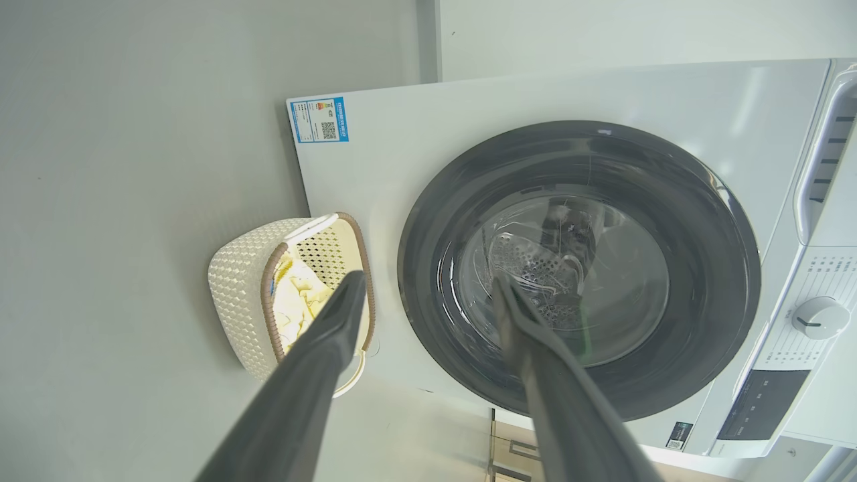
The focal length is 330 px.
Q: Is the blue sticker at <319, 121> or the cream basket at <242, 256> the nearer one? Answer in a sentence.
A: Between the blue sticker at <319, 121> and the cream basket at <242, 256>, the lens is nearest to the cream basket.
Q: How wide is the blue sticker at <319, 121> where the fingers would close on it? Answer in a sentence.
A: The width of the blue sticker at <319, 121> is 6 cm.
Q: Please tell me the depth of the white washing machine at <626, 185> as seen from the camera. Answer in a sentence.
A: The white washing machine at <626, 185> lies at roughly 39 cm from the camera.
